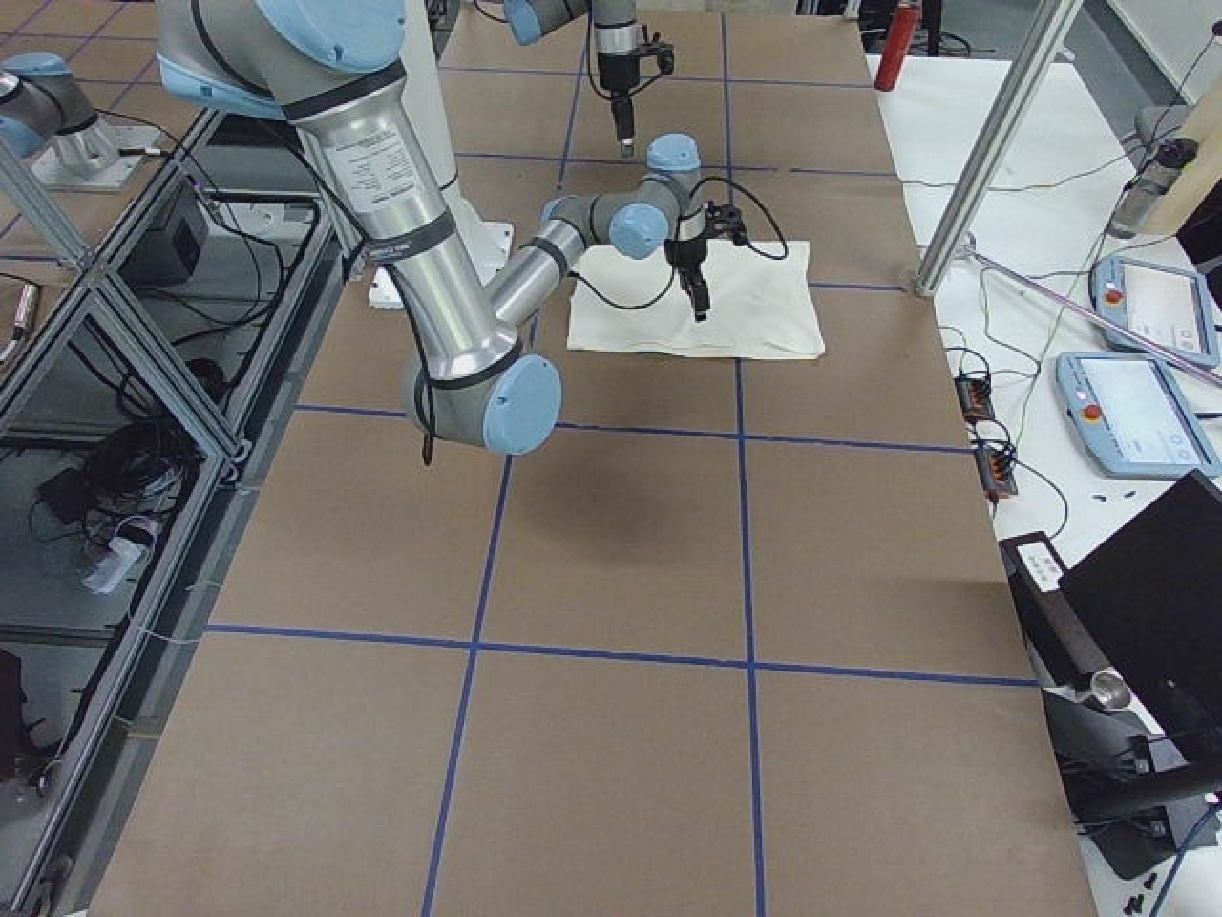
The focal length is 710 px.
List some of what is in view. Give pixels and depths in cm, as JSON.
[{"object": "red cylinder bottle", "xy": [902, 33], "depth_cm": 196.4}, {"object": "aluminium side frame", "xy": [153, 377], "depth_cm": 177.8}, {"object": "white hook reacher stick", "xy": [970, 247], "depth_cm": 167.4}, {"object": "aluminium frame post", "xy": [1005, 130], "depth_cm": 113.2}]
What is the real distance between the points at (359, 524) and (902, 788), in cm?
86.9
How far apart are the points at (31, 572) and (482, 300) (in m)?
1.851
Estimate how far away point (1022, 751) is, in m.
0.939
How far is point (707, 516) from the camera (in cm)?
114.7
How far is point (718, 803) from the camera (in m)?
0.905
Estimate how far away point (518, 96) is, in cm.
187.0
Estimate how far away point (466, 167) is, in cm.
168.3
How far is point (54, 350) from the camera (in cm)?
144.7
